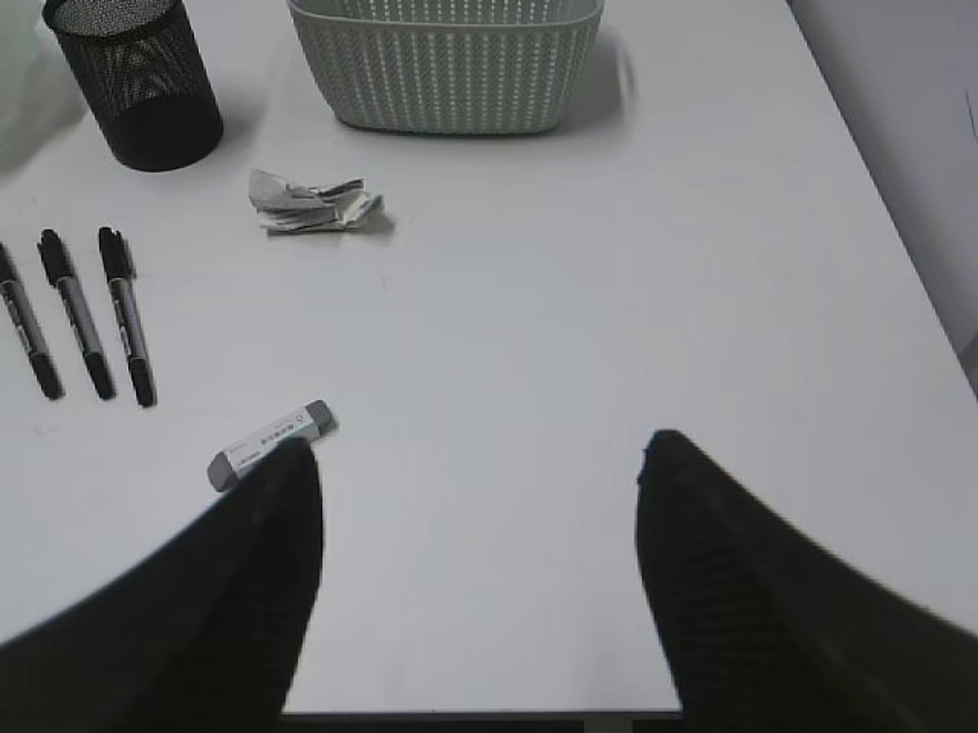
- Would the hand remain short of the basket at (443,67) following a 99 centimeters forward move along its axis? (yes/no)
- no
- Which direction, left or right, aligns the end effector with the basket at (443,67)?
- For the basket at (443,67), it's left.
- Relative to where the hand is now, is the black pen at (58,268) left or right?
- My answer: left.
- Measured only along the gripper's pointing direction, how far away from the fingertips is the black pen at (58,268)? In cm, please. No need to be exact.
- Roughly 32 centimeters.
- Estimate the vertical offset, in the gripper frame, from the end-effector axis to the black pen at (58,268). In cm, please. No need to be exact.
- Shift 7 centimeters down.
